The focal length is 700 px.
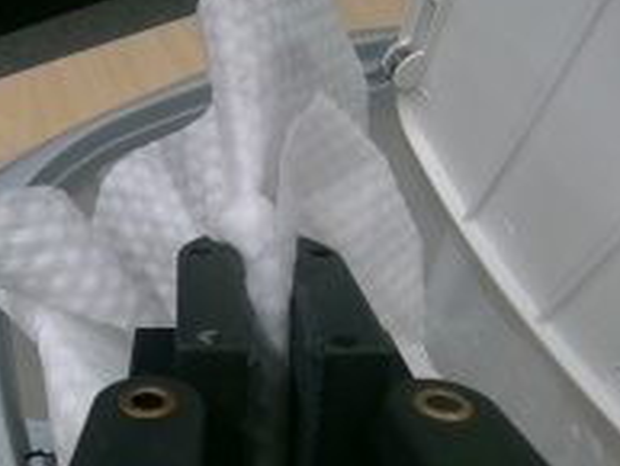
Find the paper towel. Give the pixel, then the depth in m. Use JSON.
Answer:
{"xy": [255, 155], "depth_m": 0.112}

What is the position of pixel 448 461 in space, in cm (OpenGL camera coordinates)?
(1.2, -2.0, -6.4)

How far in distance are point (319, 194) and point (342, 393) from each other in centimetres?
5.6

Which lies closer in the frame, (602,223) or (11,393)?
(11,393)

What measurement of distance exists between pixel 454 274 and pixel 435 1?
0.082 m

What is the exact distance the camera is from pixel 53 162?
17.2 cm

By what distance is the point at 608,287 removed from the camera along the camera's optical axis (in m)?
0.169

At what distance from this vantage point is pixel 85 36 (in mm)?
1425

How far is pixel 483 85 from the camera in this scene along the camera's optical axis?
0.602ft

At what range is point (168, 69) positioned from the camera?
0.542 m

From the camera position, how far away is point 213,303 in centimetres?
8.4

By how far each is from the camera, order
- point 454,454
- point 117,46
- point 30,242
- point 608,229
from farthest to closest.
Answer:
point 117,46, point 608,229, point 30,242, point 454,454

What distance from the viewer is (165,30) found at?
1.857 feet

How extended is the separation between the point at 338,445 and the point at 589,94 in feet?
0.362

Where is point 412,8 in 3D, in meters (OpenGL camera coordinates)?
(0.026, 0.060, -0.194)

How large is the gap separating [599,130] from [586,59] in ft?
0.049

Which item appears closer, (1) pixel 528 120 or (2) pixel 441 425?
(2) pixel 441 425

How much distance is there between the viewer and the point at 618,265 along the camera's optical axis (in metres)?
0.165
